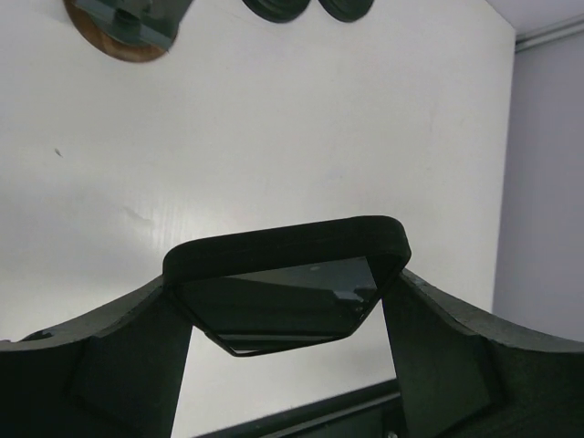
The point at (31, 231) appears at a camera distance of 11.1 inches.
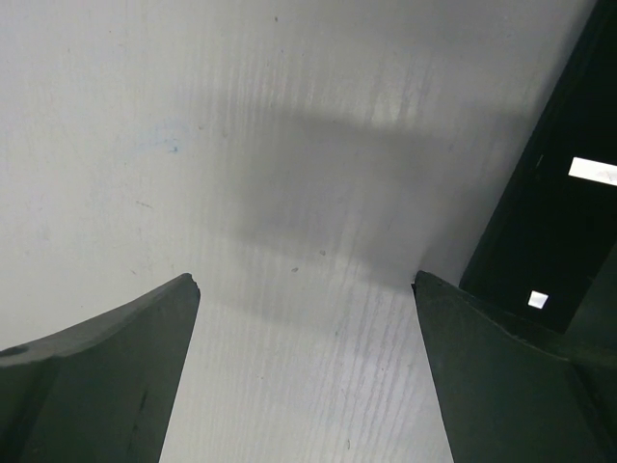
The point at (486, 447) appears at a camera distance of 3.6 inches.
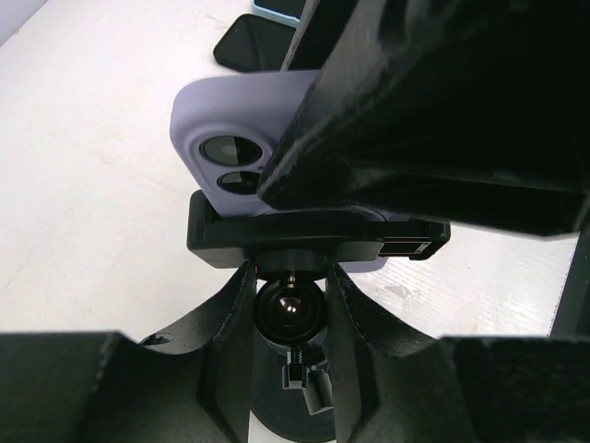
The point at (326, 107) appears at a camera distance of 2.5 inches.
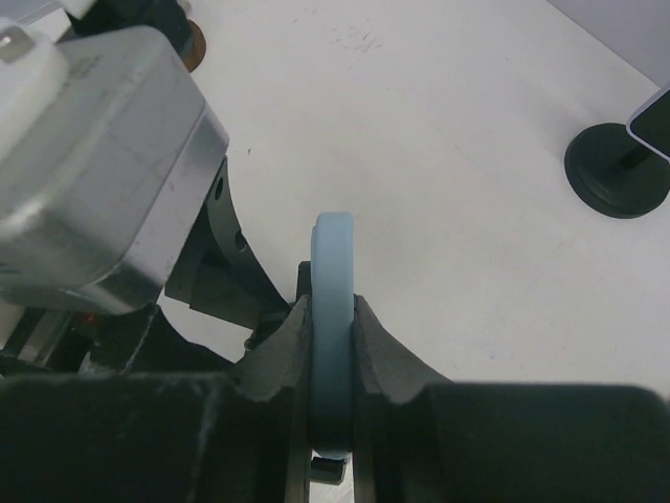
The point at (501, 336) appears at a camera distance of 15.3 inches.
